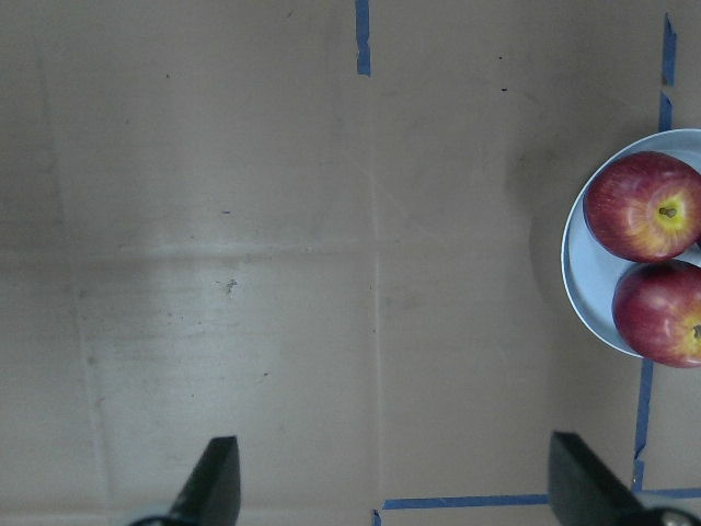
Input: distance the spot at (139, 26) and the spot at (117, 130)
(A) 17 cm
(B) 8 cm
(C) 4 cm
Output: (B)
Input: From this vantage point, how far off is the spot at (139, 26)?
(A) 38 cm
(B) 61 cm
Output: (A)
Input: I'm wondering how far the spot at (245, 60) is from the spot at (644, 79).
(A) 31 cm
(B) 48 cm
(C) 75 cm
Output: (A)
Input: Quick one: depth of the spot at (436, 77)?
(A) 67 cm
(B) 13 cm
(C) 39 cm
(D) 23 cm
Output: (C)
Input: depth from camera for the spot at (644, 79)
(A) 39 cm
(B) 64 cm
Output: (A)
